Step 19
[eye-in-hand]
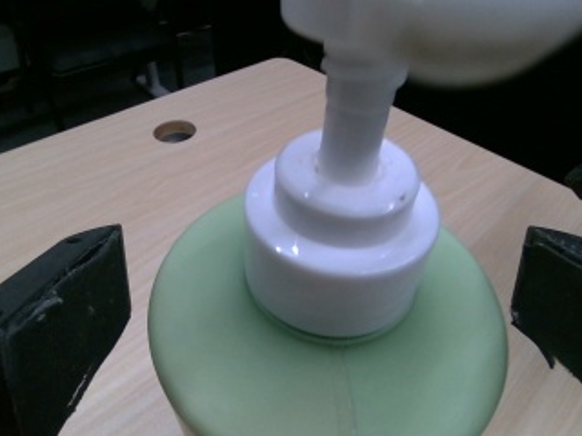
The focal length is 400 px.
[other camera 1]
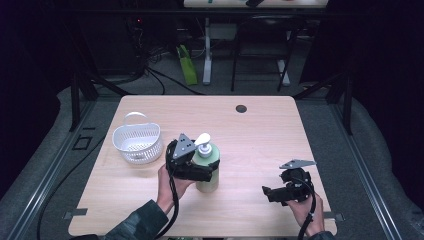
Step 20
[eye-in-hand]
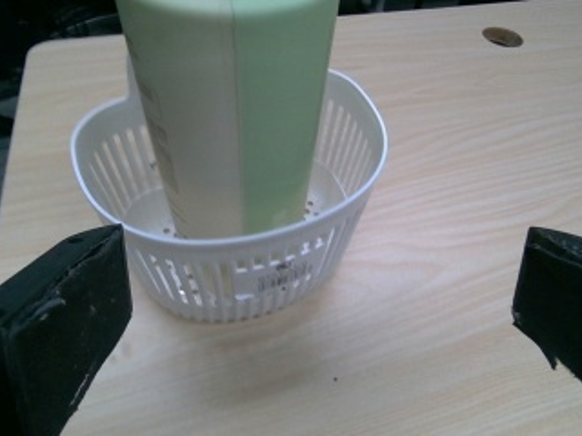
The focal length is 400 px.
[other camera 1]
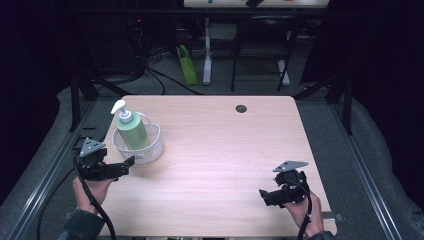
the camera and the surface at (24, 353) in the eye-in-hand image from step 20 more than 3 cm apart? Yes
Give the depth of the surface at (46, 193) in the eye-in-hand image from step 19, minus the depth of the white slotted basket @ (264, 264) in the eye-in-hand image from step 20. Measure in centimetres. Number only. 19.1
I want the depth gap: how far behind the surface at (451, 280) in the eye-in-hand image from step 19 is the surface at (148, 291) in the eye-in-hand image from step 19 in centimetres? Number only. 20.9
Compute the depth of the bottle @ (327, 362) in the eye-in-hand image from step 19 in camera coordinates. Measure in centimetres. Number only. 7.7
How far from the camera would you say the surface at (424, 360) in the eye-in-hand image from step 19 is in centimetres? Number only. 8.0
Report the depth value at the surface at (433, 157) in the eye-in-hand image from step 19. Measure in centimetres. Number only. 44.9
